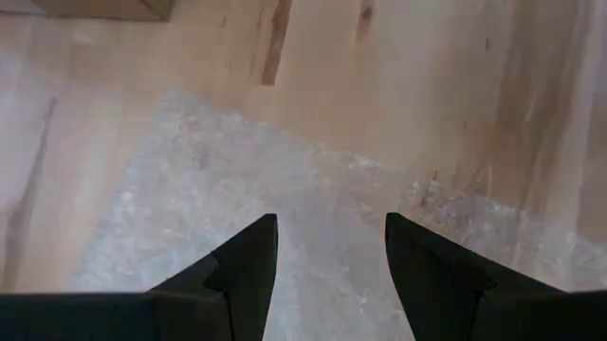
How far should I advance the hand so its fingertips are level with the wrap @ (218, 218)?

84mm

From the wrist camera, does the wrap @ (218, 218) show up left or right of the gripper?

left

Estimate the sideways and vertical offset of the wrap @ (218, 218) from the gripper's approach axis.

left: 68mm, down: 41mm

